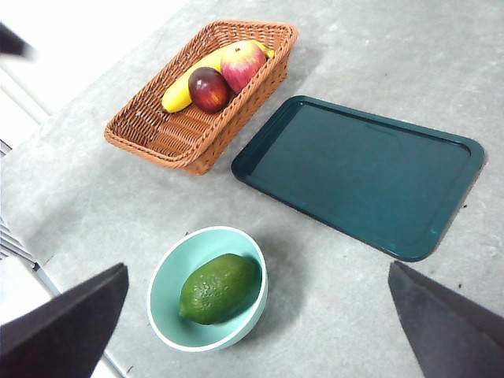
The axial distance from the jaws to the dark tray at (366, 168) is 11.5 inches.
The avocado sits 8.9 inches from the gripper's fingertips.
Measured from the fingertips in the gripper frame, the teal bowl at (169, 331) lies 3.2 inches left, 6.7 inches down and 6.0 inches forward.
Compared with the jaws, the dark tray is off to the right.
